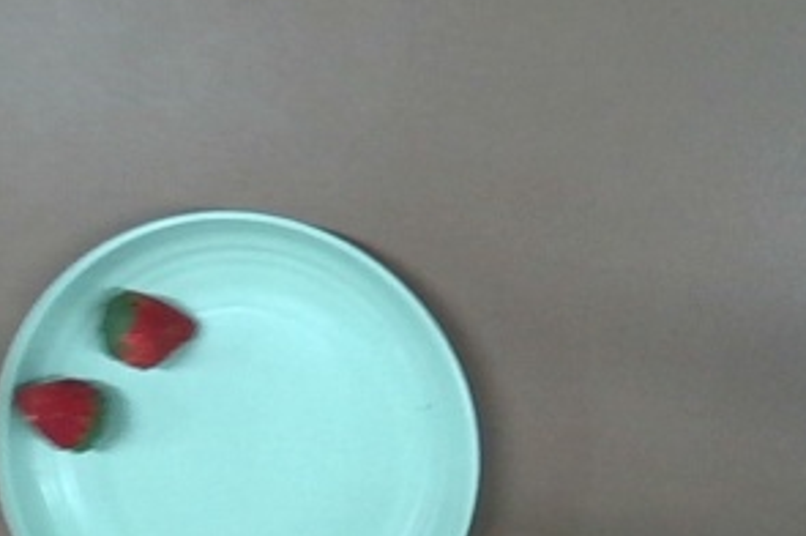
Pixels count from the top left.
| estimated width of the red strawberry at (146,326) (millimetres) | 32 |
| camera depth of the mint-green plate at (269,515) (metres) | 0.453 |
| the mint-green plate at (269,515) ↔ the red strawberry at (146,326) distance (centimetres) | 9.7 |
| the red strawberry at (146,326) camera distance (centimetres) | 41.9 |
